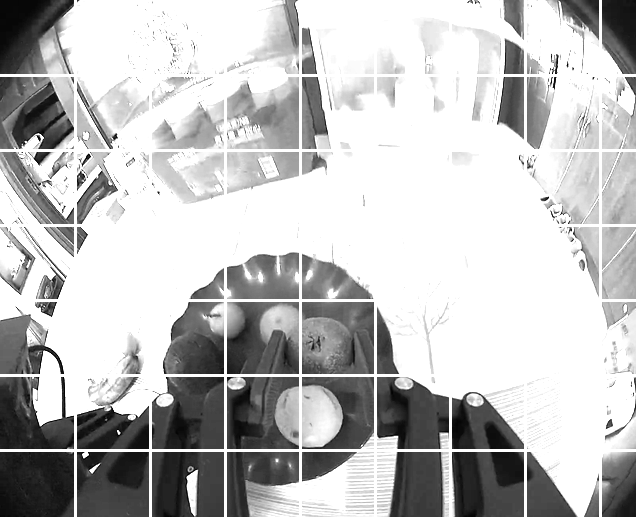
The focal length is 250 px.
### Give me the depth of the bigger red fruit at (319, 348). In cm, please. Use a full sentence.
The image puts the bigger red fruit at (319, 348) at a depth of 11cm.

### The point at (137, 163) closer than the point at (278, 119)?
No

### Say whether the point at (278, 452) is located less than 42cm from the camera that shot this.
Yes

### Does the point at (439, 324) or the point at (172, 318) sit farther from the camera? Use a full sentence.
Given the point at (439, 324) and the point at (172, 318), the farther one from the lens is the point at (172, 318).

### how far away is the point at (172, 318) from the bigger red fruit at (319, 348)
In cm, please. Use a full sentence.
The bigger red fruit at (319, 348) and the point at (172, 318) are 27cm apart.

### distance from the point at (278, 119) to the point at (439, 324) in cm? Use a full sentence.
The point at (439, 324) lies at a distance from the point at (278, 119) of about 33cm.

